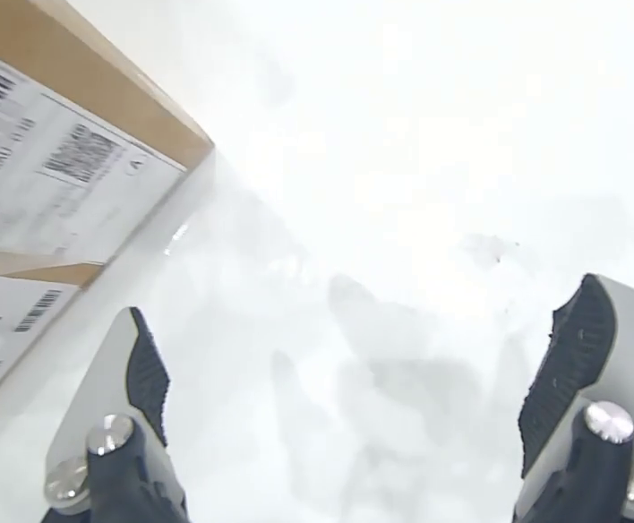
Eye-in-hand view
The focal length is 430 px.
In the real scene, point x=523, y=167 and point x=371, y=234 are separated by 3.3 inches, point to point.
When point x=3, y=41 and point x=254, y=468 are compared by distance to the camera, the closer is point x=3, y=41.
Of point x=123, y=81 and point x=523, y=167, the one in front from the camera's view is point x=123, y=81.
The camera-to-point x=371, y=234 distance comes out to 8.7 inches.
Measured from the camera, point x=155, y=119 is 8.0 inches away.
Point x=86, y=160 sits 7.5 inches from the camera.
